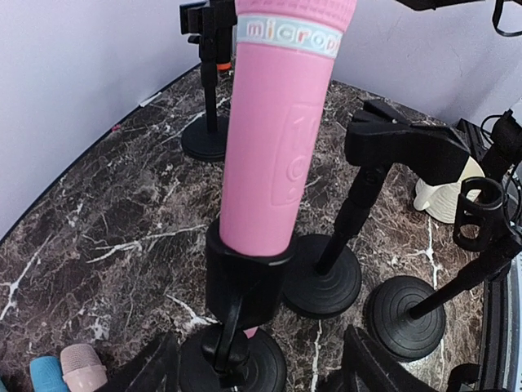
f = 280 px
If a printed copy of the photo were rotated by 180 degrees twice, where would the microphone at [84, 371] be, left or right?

Left.

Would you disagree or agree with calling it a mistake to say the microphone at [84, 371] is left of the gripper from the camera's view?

Disagree.

